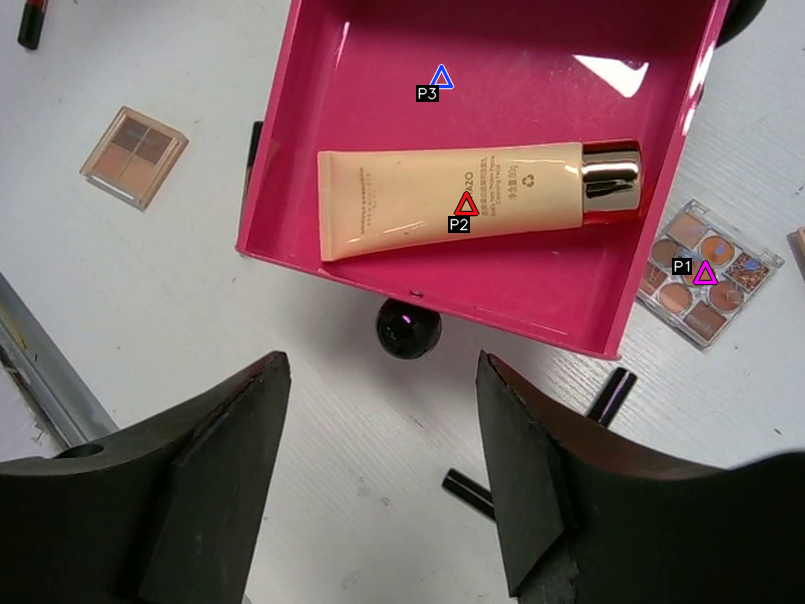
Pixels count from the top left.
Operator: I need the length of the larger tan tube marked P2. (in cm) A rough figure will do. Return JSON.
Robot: {"answer_cm": 12}
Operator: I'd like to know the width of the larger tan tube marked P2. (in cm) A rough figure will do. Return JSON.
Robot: {"answer_cm": 4}
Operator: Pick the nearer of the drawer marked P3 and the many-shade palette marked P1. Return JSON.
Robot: {"answer": "drawer"}
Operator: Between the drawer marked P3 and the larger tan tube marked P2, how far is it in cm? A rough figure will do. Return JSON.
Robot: {"answer_cm": 7}
